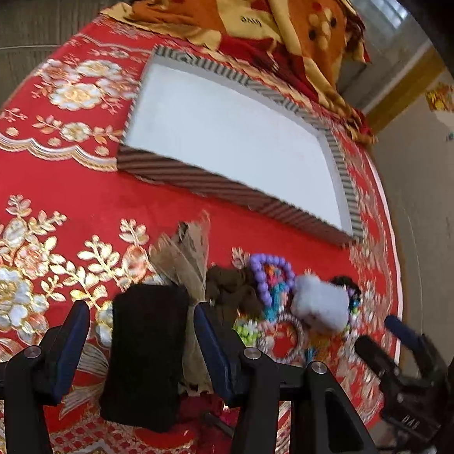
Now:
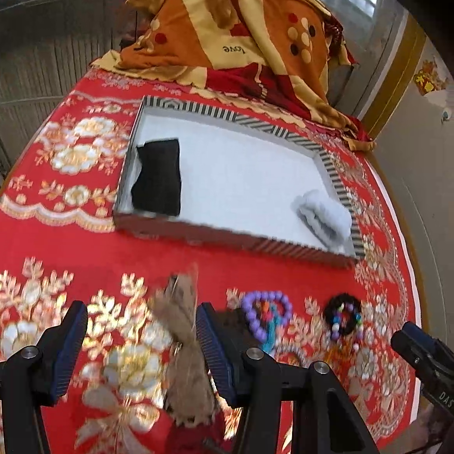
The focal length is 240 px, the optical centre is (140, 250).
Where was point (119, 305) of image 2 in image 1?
[116, 254]
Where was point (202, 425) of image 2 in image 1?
[205, 393]
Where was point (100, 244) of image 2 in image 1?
[98, 185]
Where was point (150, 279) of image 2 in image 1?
[153, 228]
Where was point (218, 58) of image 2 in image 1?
[234, 26]
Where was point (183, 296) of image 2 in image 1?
[193, 246]
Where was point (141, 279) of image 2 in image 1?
[142, 227]
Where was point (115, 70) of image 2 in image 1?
[124, 20]
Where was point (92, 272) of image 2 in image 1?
[87, 215]
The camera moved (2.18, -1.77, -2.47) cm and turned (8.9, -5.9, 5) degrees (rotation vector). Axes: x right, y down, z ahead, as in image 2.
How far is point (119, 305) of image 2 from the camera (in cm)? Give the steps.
Match in image 1: (116, 254)
Lens distortion: small
Corrected for the turn = (116, 254) rotated by (-8.9, 5.9, -5) degrees = (143, 293)
Disparity in x = 143 − 119 = 24 px
Pixels from centre = 143 − 140 = 3 px
Depth = (focal length × move right − pixels from centre × move ahead) ÷ disparity = (240 × 2.18 − 3 × (-2.47)) ÷ 24 = (523.2 − (-7.41)) ÷ 24 = 530.61 ÷ 24 = 22.1 cm
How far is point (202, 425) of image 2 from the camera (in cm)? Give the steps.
Match in image 1: (205, 393)
Lens distortion: too large to triangulate
Estimated depth ≈ 15.4 cm
